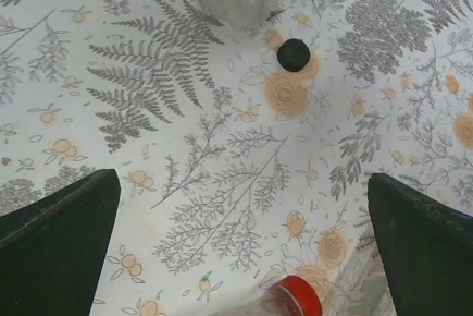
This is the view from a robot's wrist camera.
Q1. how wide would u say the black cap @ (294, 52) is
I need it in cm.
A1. About 3.2 centimeters

